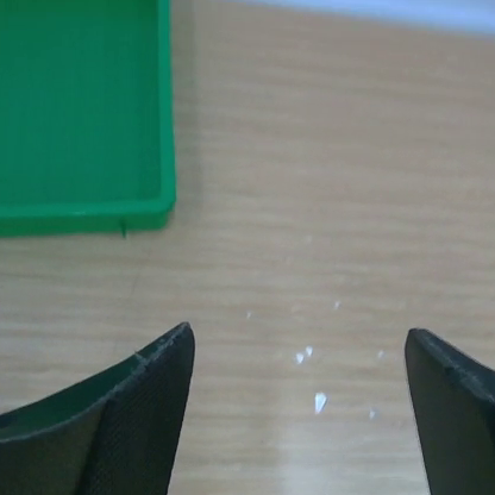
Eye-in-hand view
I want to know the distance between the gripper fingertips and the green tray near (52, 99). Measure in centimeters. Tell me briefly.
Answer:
The green tray lies roughly 44.7 cm from the fingertips.
